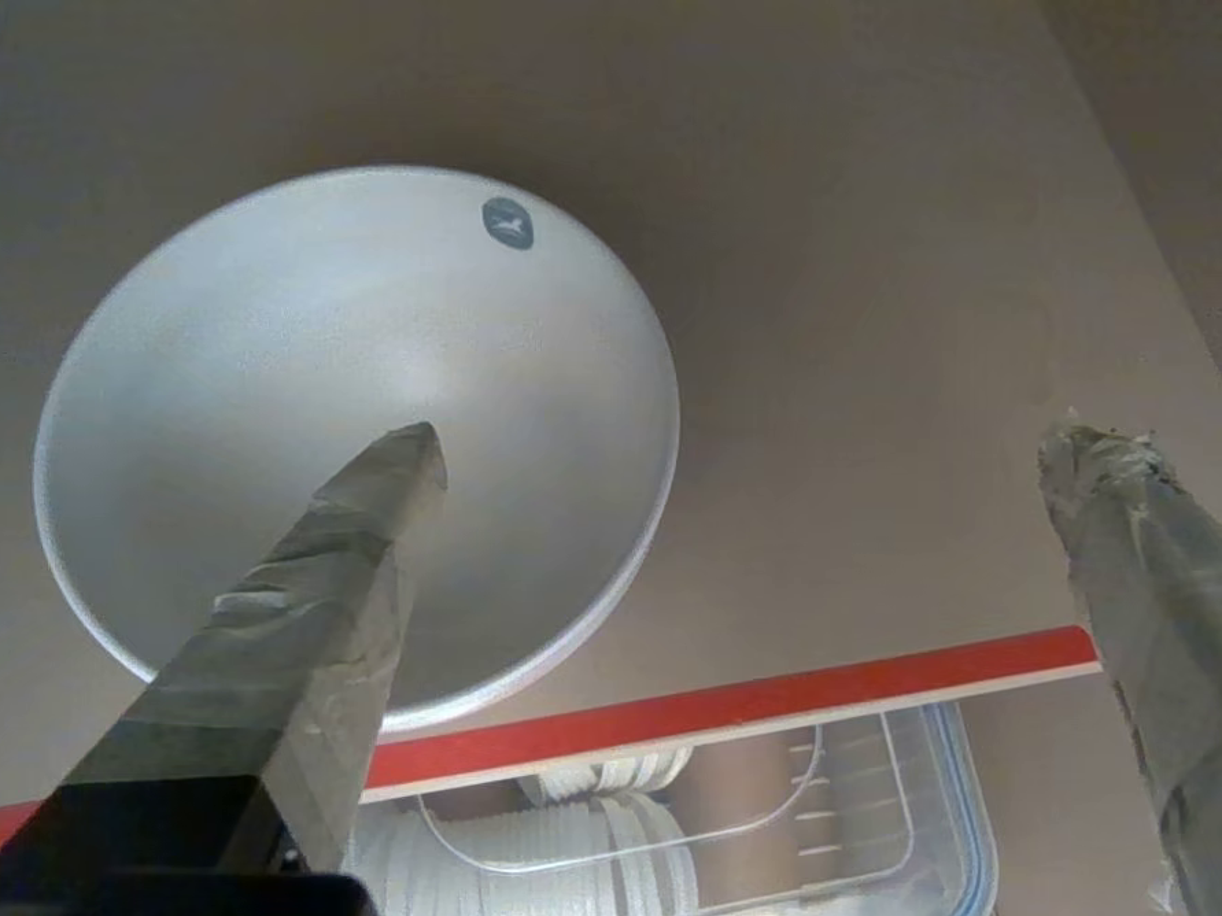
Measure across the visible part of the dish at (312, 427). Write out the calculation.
Actual size ≈ 12.1 cm
Edges: (57, 372), (664, 504)
Size in pixels = √((664 − 57)² + (504 − 372)²) = 621 px
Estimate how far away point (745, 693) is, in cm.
20.8
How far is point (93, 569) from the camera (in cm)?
15.7
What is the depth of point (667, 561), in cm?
22.4
